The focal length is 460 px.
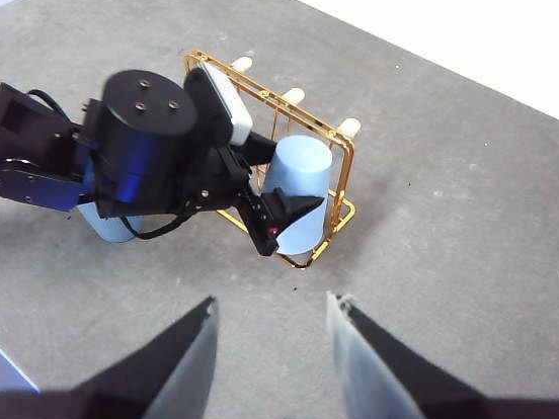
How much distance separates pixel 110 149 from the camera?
0.294 m

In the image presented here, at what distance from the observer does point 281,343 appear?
1.636ft

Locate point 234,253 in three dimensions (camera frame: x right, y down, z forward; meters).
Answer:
(-0.056, 0.055, 0.563)

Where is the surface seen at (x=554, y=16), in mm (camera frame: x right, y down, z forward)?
(400, -281, 670)

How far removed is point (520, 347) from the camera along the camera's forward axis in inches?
20.22

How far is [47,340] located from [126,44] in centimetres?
52.5

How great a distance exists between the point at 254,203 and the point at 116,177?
102mm

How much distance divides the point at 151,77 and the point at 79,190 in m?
0.100

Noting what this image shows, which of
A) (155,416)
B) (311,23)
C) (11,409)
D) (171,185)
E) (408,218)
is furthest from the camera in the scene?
(311,23)

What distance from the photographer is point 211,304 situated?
0.395 feet

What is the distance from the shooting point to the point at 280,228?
1.179 feet

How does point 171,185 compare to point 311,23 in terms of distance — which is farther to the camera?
point 311,23

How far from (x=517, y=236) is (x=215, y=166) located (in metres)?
0.459

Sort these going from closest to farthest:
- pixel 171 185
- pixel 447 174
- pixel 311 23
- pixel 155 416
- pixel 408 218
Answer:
pixel 155 416 < pixel 171 185 < pixel 408 218 < pixel 447 174 < pixel 311 23

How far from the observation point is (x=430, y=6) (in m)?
0.774

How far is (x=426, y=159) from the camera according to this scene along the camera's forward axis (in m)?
0.679

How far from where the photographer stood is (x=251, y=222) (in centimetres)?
36.6

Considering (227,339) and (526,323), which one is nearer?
(227,339)

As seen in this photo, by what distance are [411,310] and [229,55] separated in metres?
0.526

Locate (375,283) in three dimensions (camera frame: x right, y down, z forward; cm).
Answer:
(11.6, 9.1, 55.2)

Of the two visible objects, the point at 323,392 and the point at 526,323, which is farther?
the point at 526,323

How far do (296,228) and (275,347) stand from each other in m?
0.147

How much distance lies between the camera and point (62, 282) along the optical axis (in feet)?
1.718
